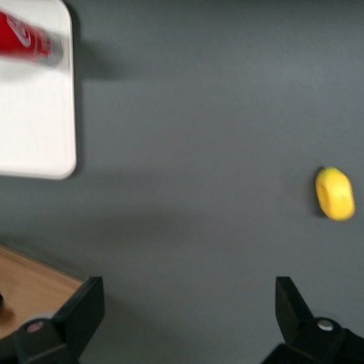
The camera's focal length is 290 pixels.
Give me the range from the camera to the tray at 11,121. 47.4 centimetres.
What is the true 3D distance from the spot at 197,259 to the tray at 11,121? 37.7 centimetres.
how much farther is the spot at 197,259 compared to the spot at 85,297 40.0 centimetres.
